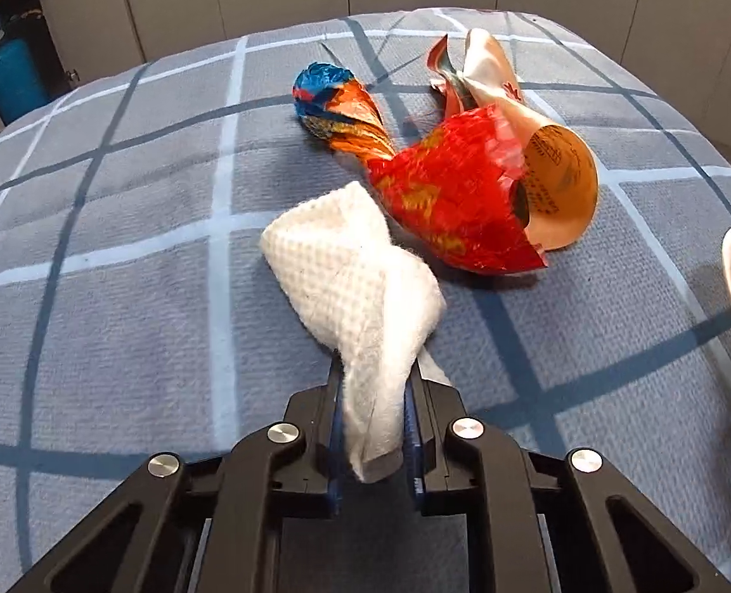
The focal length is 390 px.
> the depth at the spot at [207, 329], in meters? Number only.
0.141
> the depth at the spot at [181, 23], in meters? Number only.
0.973
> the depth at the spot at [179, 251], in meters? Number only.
0.162
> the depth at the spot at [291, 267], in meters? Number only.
0.134
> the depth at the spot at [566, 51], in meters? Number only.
0.289
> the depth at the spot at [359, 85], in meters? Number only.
0.181
